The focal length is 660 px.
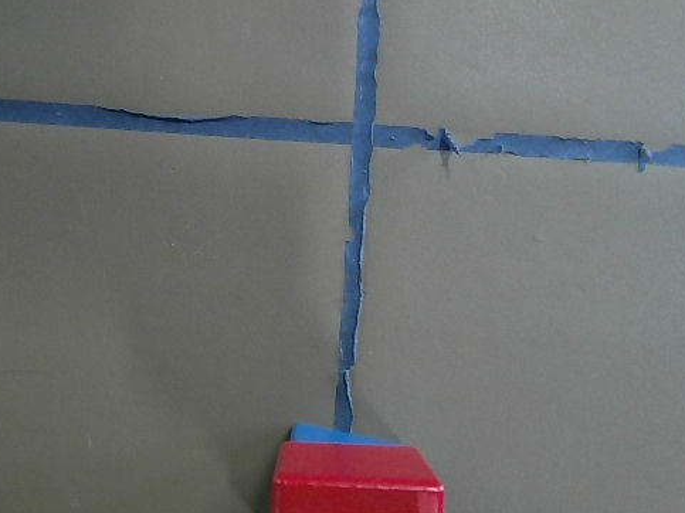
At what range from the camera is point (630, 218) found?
0.30m

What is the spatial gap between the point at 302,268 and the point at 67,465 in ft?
0.44

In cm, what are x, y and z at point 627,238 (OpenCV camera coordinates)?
(12.7, -0.8, 29.9)

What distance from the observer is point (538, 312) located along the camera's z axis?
295mm

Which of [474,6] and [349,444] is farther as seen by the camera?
[474,6]

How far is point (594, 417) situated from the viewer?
294mm

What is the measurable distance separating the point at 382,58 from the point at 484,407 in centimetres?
16.1

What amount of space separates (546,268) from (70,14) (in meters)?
0.24

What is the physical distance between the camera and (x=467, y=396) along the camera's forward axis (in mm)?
291

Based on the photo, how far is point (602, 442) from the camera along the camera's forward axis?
293 mm

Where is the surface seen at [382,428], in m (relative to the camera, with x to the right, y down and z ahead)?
(0.017, 0.076, 0.289)

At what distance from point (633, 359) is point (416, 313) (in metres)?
0.10

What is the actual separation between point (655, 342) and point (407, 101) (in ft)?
0.50

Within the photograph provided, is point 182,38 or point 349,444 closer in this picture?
point 349,444

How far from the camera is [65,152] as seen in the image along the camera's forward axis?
288mm

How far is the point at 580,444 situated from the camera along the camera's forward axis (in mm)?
293

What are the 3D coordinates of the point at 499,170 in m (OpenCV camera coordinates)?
(0.070, -0.038, 0.297)

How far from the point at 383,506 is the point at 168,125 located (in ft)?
0.61

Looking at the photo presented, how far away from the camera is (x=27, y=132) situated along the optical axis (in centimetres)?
28.8

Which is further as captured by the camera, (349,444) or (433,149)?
(433,149)

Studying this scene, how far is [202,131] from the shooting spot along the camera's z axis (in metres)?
0.29
